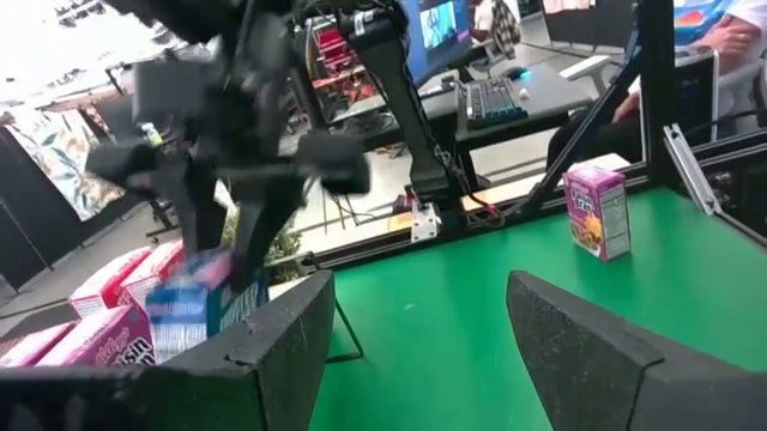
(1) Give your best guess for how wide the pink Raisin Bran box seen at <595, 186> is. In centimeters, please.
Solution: 7.4 centimetres
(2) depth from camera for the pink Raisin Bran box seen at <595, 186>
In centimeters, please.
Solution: 49.2 centimetres
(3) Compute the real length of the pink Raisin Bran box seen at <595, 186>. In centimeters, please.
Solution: 13.1 centimetres
